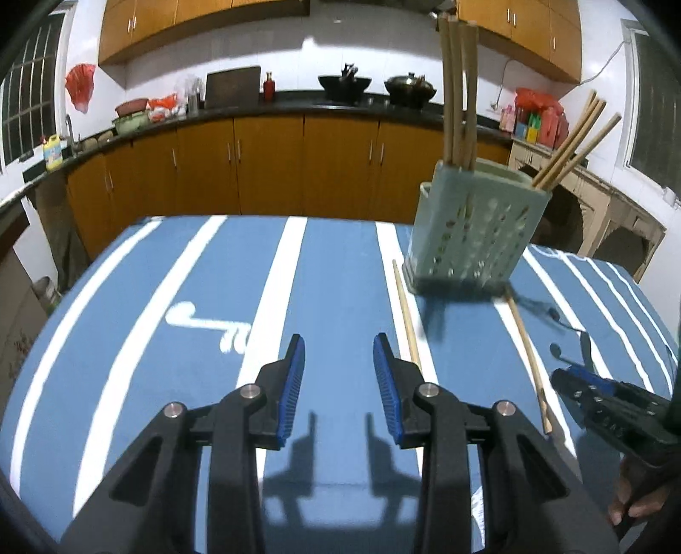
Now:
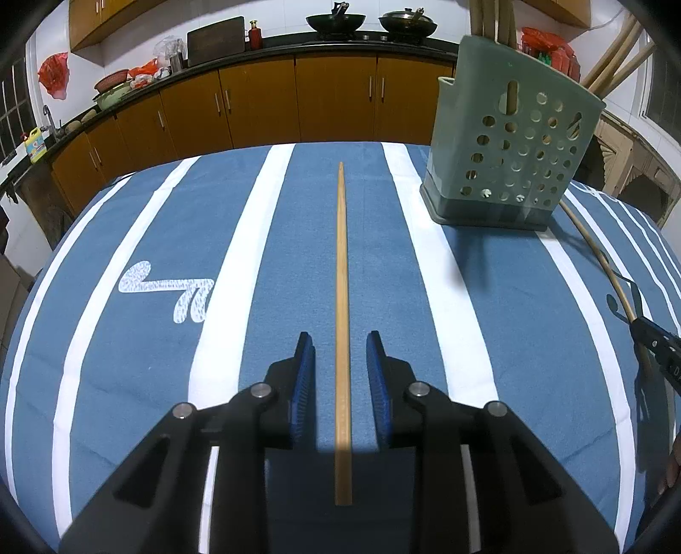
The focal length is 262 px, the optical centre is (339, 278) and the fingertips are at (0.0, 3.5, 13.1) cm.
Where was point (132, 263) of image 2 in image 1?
[176, 301]
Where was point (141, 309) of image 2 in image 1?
[189, 339]
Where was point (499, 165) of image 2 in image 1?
[459, 253]
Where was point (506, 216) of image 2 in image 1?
[466, 287]
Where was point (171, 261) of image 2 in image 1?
[213, 305]
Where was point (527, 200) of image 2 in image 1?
[483, 275]
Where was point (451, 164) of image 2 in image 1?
[423, 253]
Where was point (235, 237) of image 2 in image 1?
[264, 292]
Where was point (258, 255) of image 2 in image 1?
[284, 309]
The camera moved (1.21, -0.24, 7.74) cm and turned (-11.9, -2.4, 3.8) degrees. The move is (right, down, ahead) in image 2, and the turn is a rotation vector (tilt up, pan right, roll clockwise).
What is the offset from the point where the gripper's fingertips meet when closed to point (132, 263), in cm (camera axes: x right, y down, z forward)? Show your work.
Same point in image 1: (176, 301)
Lens distortion: too large to triangulate
Estimated depth: about 16.9 cm
Right of the camera: about -17.5 cm
Down from the camera: about -1.3 cm
Offset = (right, down, depth) - fingertips = (-17.5, -1.3, 16.9) - (0.0, 3.5, 13.1) = (-17.5, -4.8, 3.8) cm
Is that point where the fingertips would close? no
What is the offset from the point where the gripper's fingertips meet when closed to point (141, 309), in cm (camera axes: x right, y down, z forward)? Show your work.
Same point in image 1: (189, 339)
Lens distortion: too large to triangulate
Estimated depth: about 14.2 cm
Right of the camera: about -13.8 cm
Down from the camera: about 2.1 cm
Offset = (right, down, depth) - fingertips = (-13.8, 2.1, 14.2) - (0.0, 3.5, 13.1) = (-13.8, -1.4, 1.1) cm
Is that point where the fingertips would close? no
